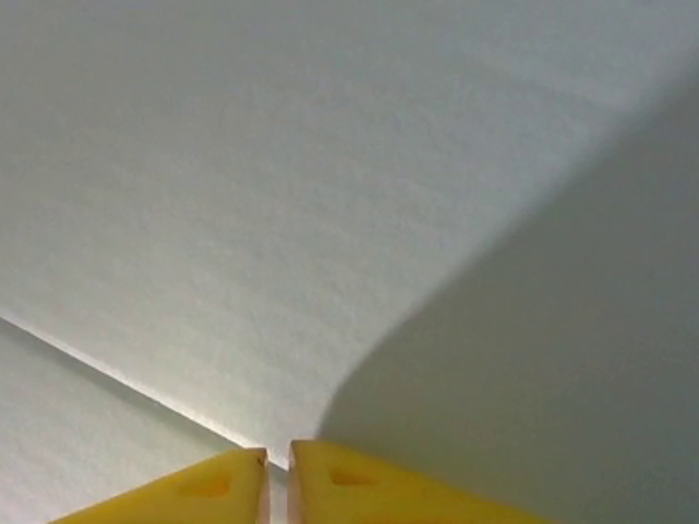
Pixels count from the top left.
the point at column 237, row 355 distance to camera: 0.10 metres
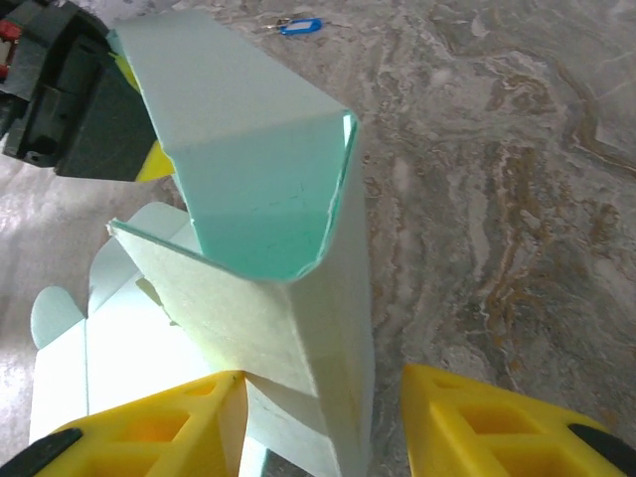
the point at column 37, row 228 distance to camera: 0.38 metres
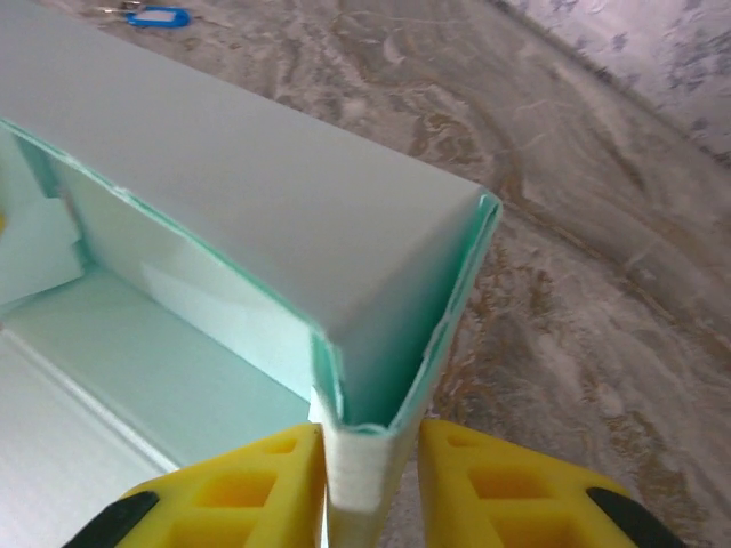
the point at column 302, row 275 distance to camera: 0.07 metres
